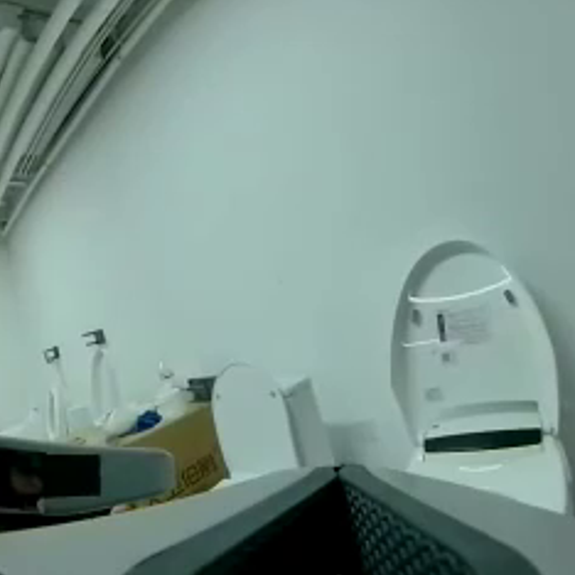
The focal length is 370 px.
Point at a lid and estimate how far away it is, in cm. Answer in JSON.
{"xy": [470, 340], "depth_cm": 95.1}
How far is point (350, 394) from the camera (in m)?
1.290
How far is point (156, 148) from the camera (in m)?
1.714
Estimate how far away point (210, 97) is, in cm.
148.4
